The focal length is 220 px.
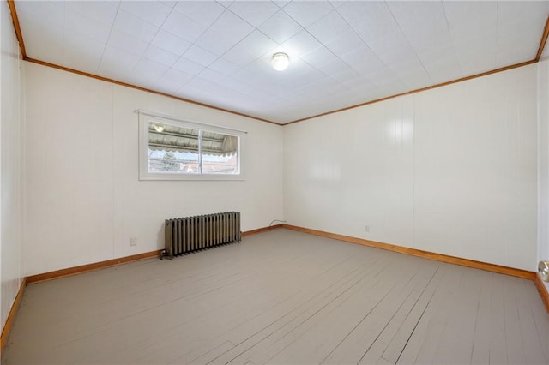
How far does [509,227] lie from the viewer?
2795 millimetres

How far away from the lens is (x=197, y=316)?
6.42ft

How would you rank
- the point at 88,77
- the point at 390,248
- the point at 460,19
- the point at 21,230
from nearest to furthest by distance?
the point at 460,19 → the point at 21,230 → the point at 88,77 → the point at 390,248

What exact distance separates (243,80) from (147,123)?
1640mm

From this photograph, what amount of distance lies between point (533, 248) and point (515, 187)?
2.43 feet

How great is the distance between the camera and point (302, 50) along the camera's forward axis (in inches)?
95.5

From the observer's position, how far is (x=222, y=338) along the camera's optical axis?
5.52ft

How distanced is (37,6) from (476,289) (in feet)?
16.1

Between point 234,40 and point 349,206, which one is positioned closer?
point 234,40

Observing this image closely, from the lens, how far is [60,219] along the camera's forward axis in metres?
2.76

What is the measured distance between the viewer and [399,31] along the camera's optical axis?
2.12 metres

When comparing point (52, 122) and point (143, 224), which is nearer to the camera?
point (52, 122)

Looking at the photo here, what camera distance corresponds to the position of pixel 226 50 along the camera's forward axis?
2418mm

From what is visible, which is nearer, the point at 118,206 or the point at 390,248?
the point at 118,206

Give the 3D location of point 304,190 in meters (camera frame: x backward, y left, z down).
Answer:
(-5.19, -0.70, 0.19)

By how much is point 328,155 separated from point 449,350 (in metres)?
3.62

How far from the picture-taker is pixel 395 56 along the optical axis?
2.56 m

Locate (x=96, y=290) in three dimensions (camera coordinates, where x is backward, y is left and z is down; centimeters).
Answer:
(-241, 191, 116)

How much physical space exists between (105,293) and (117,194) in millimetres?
1378

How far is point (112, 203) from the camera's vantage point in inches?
124

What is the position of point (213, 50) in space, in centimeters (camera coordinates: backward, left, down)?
(-244, 66, -143)

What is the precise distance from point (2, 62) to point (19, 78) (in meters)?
0.93

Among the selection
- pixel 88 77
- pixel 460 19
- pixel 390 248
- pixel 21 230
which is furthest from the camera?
pixel 390 248
